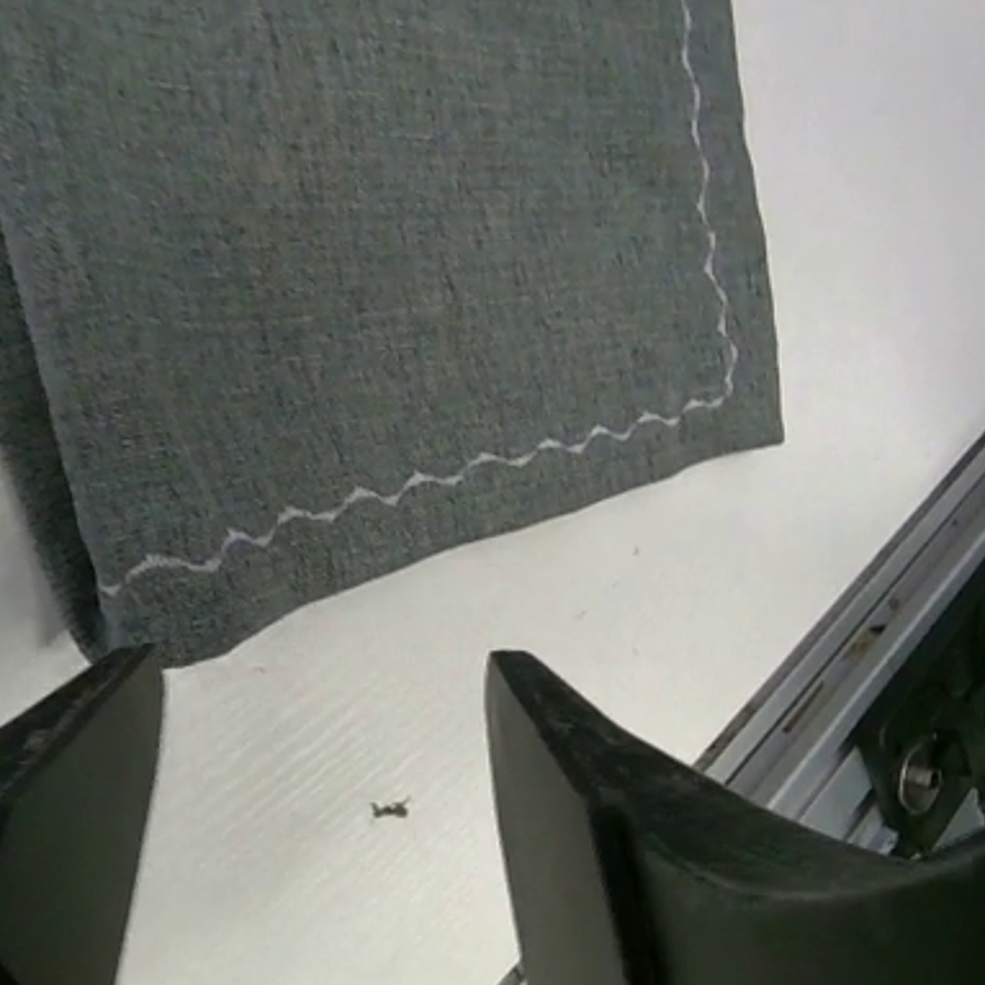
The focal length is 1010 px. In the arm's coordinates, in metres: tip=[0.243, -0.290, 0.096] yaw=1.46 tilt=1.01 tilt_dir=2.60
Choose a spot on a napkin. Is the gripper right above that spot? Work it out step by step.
Napkin: pixel (356, 235)
Going straight down, the gripper lands at: (130, 630)
Error right in the image ≈ 0.058 m
Error up in the image ≈ 0.093 m
Image right, in the arm's axes = (cos(yaw), sin(yaw)) = (cos(1.46), sin(1.46)) = (0.111, 0.994)
Image up, in the arm's axes = (-sin(yaw), cos(yaw)) = (-0.994, 0.111)
Move = error right · image right + error up · image up = 0.058 · (0.111, 0.994) + 0.093 · (-0.994, 0.111) = (-0.086, 0.068) m
New position = tip + move = (0.243, -0.290) + (-0.086, 0.068) = (0.157, -0.222) m
Length of the move = √((-0.086)² + 0.068²) = 0.110 m
Lined up (within 0.02 m)? 0.110 ≥ 0.02, so no
